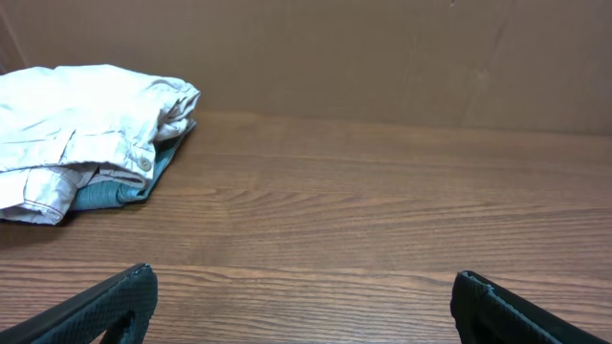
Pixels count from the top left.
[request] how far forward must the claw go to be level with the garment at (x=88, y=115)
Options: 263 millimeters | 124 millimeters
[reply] 263 millimeters
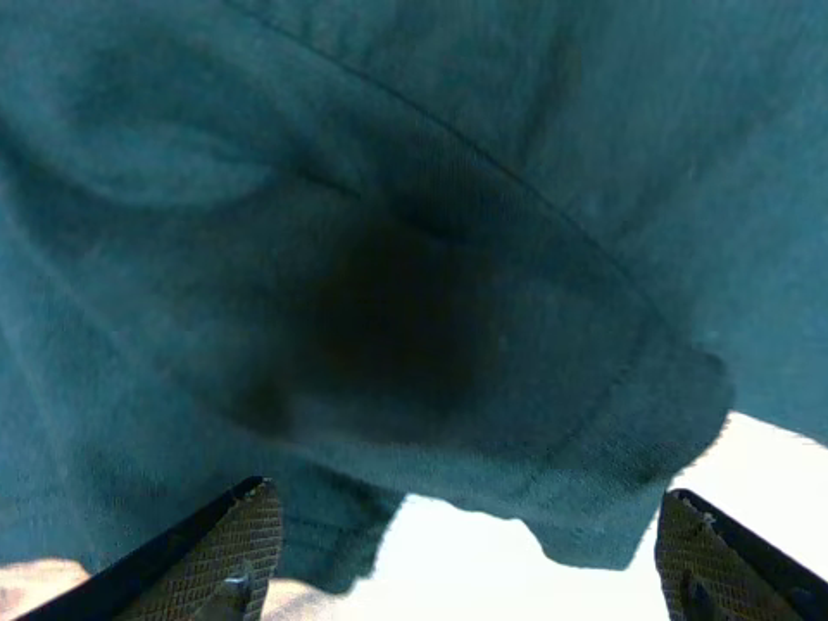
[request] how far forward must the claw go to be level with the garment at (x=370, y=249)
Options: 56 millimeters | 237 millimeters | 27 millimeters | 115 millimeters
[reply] 56 millimeters
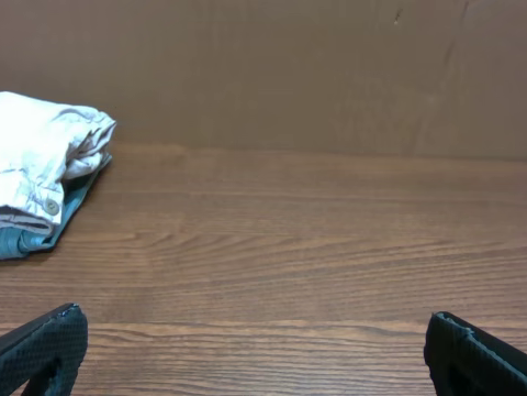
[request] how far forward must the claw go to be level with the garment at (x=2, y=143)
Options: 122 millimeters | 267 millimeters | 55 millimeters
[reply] 267 millimeters
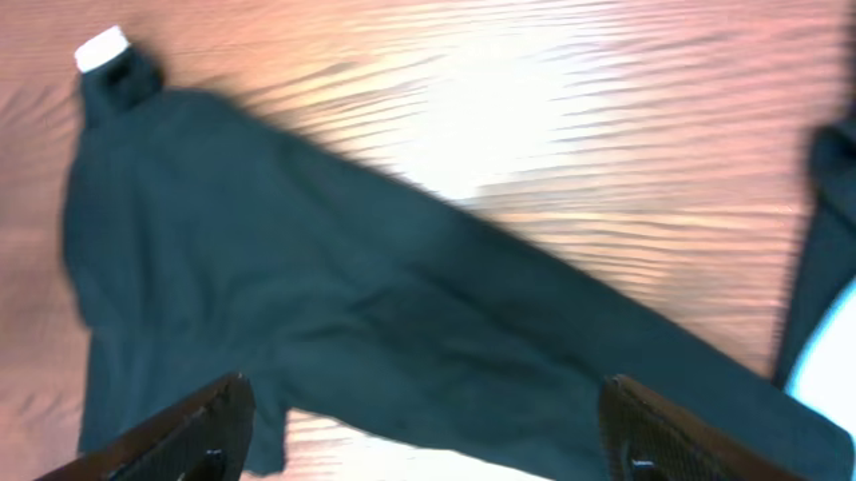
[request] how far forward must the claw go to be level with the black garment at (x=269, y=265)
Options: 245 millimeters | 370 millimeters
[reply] 245 millimeters
